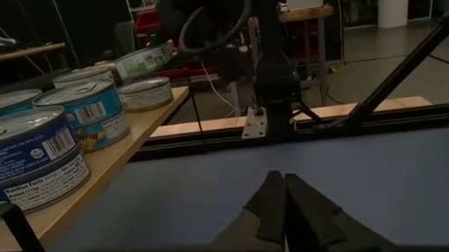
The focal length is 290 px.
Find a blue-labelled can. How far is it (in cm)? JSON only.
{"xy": [99, 134], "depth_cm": 32.6}
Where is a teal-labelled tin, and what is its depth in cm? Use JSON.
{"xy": [89, 100], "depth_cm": 31.5}
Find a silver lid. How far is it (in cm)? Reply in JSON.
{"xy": [13, 124], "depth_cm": 24.0}
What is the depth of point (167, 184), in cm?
52.1
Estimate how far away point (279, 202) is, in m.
0.080
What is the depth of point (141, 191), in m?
0.512
